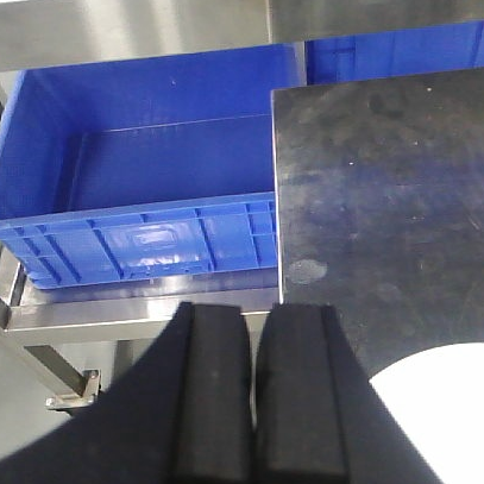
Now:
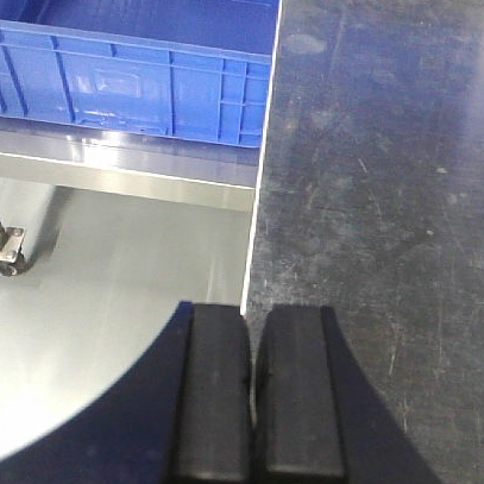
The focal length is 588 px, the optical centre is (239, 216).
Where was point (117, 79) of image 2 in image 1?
[153, 235]
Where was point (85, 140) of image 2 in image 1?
[136, 293]
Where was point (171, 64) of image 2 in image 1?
[199, 217]
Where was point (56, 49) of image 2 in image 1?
[93, 227]
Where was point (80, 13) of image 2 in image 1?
[110, 166]
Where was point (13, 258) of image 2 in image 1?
[94, 400]
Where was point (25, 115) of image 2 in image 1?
[79, 282]
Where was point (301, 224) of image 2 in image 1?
out of view
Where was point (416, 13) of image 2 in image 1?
[408, 198]
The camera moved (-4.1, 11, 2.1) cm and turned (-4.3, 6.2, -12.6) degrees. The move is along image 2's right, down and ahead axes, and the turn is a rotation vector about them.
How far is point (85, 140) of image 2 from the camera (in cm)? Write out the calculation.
In image 1: (136, 293)
Lens distortion: small
With the camera's turn undone = (136, 293) rotated by (4.3, -6.2, 12.6) degrees = (60, 218)
Disparity in y = 218 - 140 = 78 px
Pixels from centre = 218 - 216 = 2 px
Depth = (focal length * move down - pixels from centre * move ahead) / disparity = (588 * 11 - 2 * 2.1) / 78 = (6468 - 4.2) / 78 = 6463.8 / 78 = 82.9 cm
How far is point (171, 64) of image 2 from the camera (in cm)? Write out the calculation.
In image 1: (199, 217)
Lens distortion: small
With the camera's turn undone = (199, 217) rotated by (4.3, -6.2, 12.6) degrees = (140, 157)
Disparity in y = 157 - 64 = 93 px
Pixels from centre = 157 - 216 = -59 px
Depth = (focal length * move down - pixels from centre * move ahead) / disparity = (588 * 11 - (-59) * 2.1) / 93 = (6468 - (-123.9)) / 93 = 6591.9 / 93 = 70.9 cm
